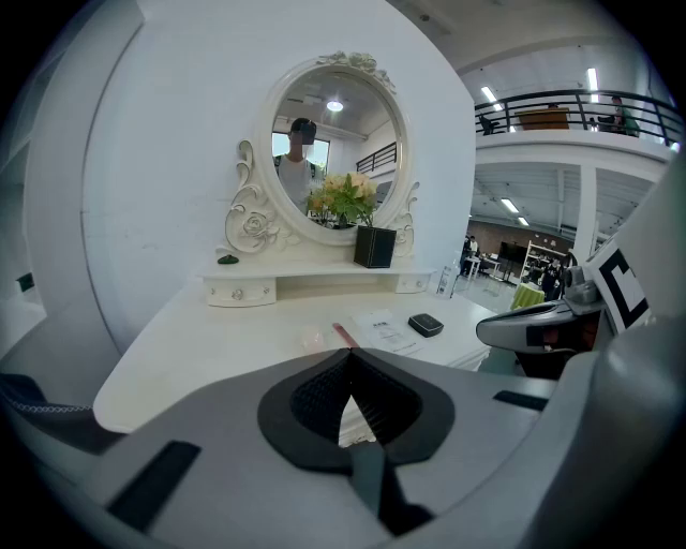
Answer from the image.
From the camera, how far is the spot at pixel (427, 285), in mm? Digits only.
591

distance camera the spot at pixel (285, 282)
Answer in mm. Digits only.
491

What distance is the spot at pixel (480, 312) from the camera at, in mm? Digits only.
457

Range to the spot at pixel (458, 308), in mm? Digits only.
472

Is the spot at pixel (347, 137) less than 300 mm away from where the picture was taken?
no

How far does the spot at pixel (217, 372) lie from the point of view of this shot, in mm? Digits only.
180

